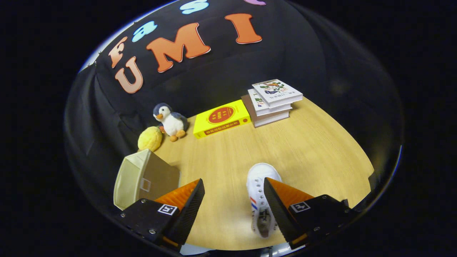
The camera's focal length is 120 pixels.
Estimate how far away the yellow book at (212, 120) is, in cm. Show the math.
Physical size ~ 25.8 cm
Edges: (193, 127), (246, 110)
Size in pixels = sqrt((246 - 193)**2 + (127 - 110)**2) = 56 px
Distance = focal length * physical size / size in pixels = 120 * 25.8 / 56 = 55.3 cm
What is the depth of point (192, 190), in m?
0.108
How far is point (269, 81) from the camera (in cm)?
57.4
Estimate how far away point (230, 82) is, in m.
0.665
